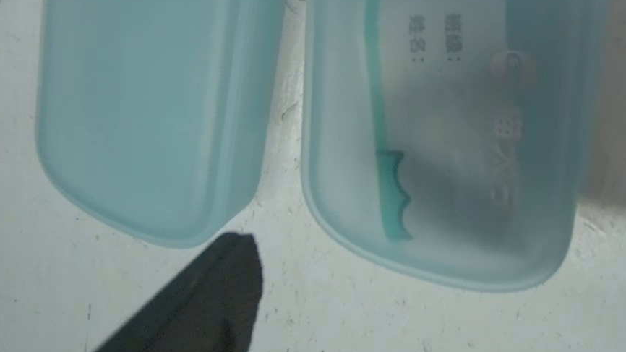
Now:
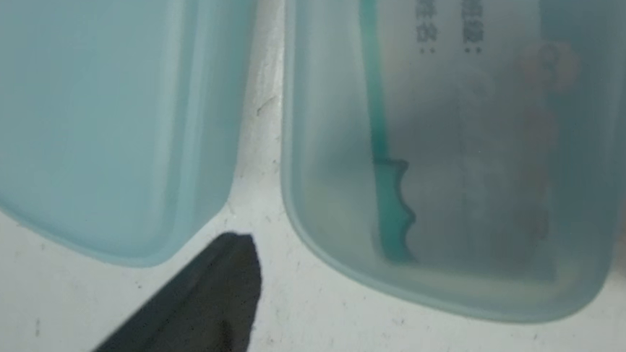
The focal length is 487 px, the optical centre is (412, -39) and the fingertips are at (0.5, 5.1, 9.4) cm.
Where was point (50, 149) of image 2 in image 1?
[109, 148]
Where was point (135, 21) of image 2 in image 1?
[183, 38]
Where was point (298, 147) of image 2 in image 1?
[316, 145]
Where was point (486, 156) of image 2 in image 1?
[466, 147]
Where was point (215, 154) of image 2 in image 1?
[247, 149]
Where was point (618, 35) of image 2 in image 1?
[575, 47]
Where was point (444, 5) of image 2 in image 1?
[431, 22]
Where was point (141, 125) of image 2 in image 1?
[185, 126]
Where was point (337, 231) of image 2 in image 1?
[347, 215]
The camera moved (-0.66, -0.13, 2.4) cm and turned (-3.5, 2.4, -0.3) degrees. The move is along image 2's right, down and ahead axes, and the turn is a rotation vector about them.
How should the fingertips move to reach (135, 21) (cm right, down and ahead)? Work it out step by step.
In image 1: (183, 38)
Lens distortion: small
Corrected for the turn = (183, 38) rotated by (3.5, -2.4, 0.3) degrees = (159, 8)
Parallax in x = 159 - 135 = 24 px
Pixels from centre = 159 - 412 = -253 px
Depth = (focal length × move right - pixels from centre × move ahead) / parallax = (487 × (-0.66) - (-253) × 2.4) / 24 = (-321.42 - (-607.2)) / 24 = 285.78 / 24 = 11.9 cm
Right of the camera = (x - centre x) × depth / focal length = (135 - 412) × 11.9 / 487 = -6.8 cm
Down from the camera = (y - centre y) × depth / focal length = (21 - (-39)) × 11.9 / 487 = 1.5 cm
From the fingertips = (right, down, depth) - fingertips = (-6.8, 1.5, 11.9) - (0.5, 5.1, 9.4) = (-7.3, -3.6, 2.5) cm
Would the fingertips close on that exact spot? no
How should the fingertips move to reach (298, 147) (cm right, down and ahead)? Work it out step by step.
In image 1: (316, 145)
Lens distortion: small
Corrected for the turn = (316, 145) rotated by (3.5, -2.4, 0.3) degrees = (296, 113)
Parallax in y = 113 - 147 = -34 px
Pixels from centre = 113 - (-39) = 152 px
Depth = (focal length × move down - pixels from centre × move ahead) / parallax = (487 × (-0.13) - 152 × 2.4) / (-34) = (-63.31 - 364.8) / (-34) = -428.11 / (-34) = 12.6 cm
Right of the camera ≈ -3.0 cm
Down from the camera ≈ 4.5 cm
From the fingertips = (right, down, depth) - fingertips = (-3.0, 4.5, 12.6) - (0.5, 5.1, 9.4) = (-3.5, -0.6, 3.2) cm
Would the fingertips close on that exact spot? no
